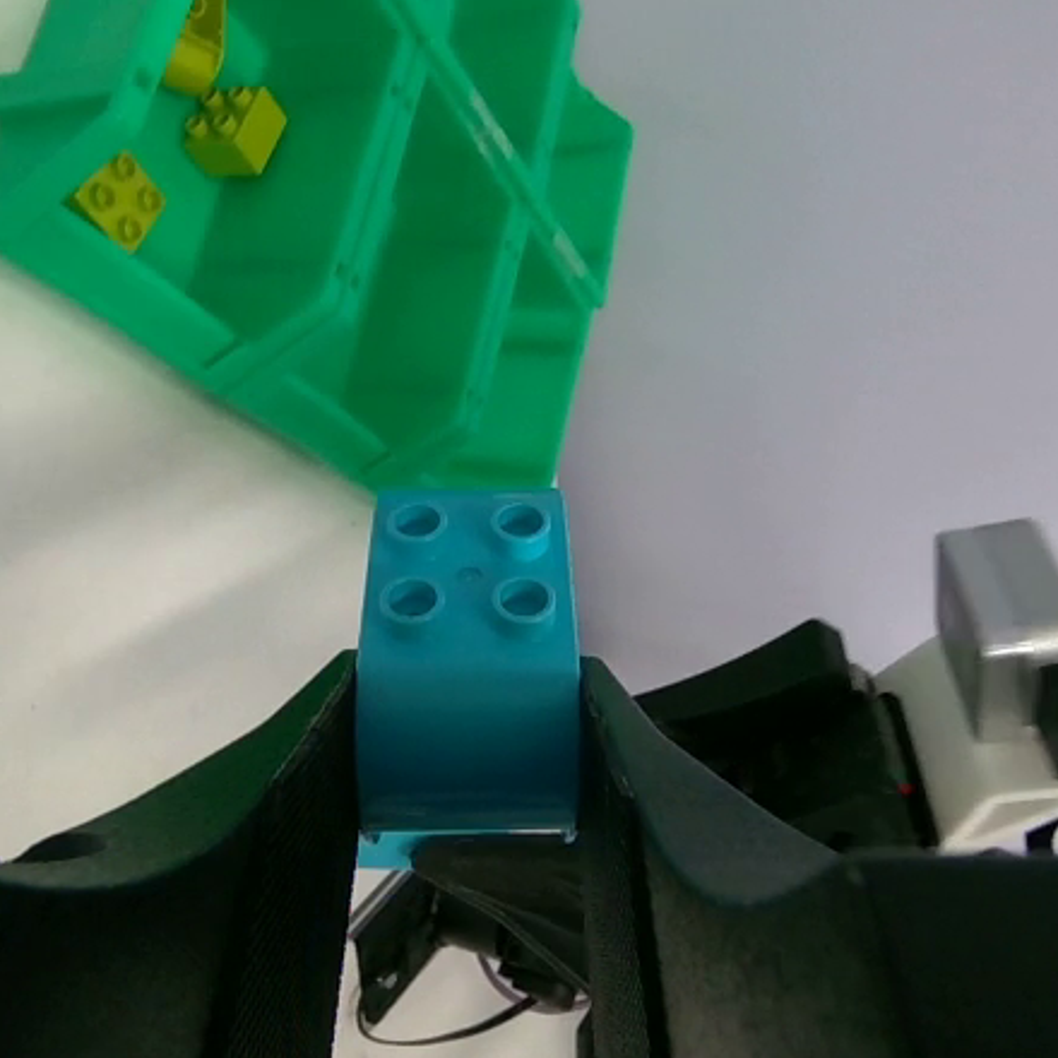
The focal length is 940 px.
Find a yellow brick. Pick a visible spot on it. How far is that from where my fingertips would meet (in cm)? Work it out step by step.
Where the fingertips would meet: at (471, 666), depth ≈ 14.9 cm
Yellow brick: at (236, 128), depth ≈ 39.0 cm
Ahead = object depth - fingertip depth = 39.0 - 14.9 = 24.1 cm
Right of the fingertips ≈ -10.7 cm
Down from the fingertips ≈ -19.5 cm
Distance = √(ahead² + right² + down²) = √(24.1² + (-10.7)² + (-19.5)²) = 32.8 cm
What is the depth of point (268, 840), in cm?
8.0
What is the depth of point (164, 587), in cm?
42.5
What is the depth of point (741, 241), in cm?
70.5
